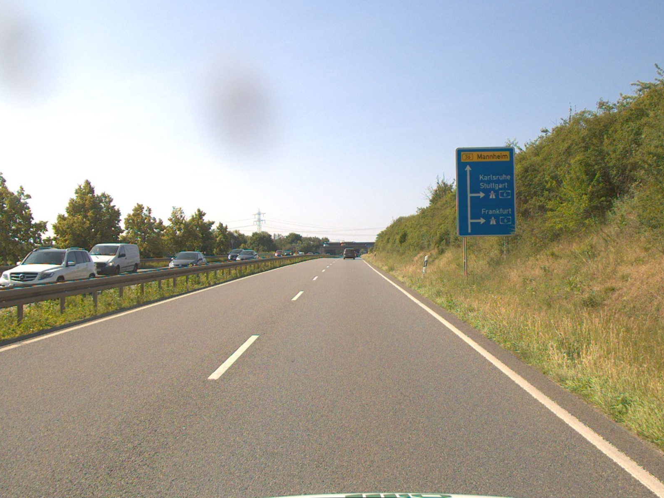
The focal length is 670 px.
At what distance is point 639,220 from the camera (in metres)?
17.1

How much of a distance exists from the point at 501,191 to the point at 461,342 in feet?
61.0

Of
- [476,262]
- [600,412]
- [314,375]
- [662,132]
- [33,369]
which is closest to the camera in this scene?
[600,412]

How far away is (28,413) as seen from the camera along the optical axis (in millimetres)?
6274

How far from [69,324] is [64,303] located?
3883 mm

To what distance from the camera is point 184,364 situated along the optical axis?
8.74 meters

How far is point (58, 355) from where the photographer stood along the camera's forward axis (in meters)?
9.56

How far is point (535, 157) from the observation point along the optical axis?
32.8 metres

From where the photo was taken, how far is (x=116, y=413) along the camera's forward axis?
6172 millimetres

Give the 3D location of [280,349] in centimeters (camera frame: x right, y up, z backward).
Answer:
(-77, -143, -1010)

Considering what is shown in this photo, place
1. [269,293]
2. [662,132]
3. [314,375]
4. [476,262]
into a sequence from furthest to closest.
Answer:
[476,262] > [269,293] > [662,132] > [314,375]

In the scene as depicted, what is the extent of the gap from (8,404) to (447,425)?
13.7 ft

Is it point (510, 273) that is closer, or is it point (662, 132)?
point (662, 132)

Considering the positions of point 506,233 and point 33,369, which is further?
point 506,233

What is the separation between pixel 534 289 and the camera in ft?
65.3

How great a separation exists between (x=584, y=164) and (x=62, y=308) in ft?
55.6

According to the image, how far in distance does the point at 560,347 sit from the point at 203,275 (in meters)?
26.2

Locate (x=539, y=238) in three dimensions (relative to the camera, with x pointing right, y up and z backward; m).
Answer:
(7.84, 0.39, -24.97)

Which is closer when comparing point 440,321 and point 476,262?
point 440,321

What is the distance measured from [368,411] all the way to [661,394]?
8.77 feet

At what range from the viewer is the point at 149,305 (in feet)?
58.5

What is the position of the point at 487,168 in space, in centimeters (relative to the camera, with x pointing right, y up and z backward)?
(664, 327, -2822)

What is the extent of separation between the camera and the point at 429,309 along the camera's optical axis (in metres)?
16.4
